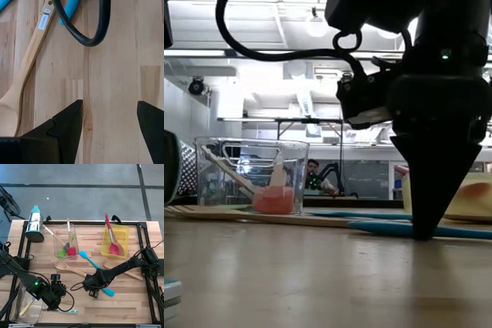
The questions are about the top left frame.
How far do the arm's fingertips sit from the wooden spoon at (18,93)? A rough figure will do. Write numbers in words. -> Twenty-one centimetres
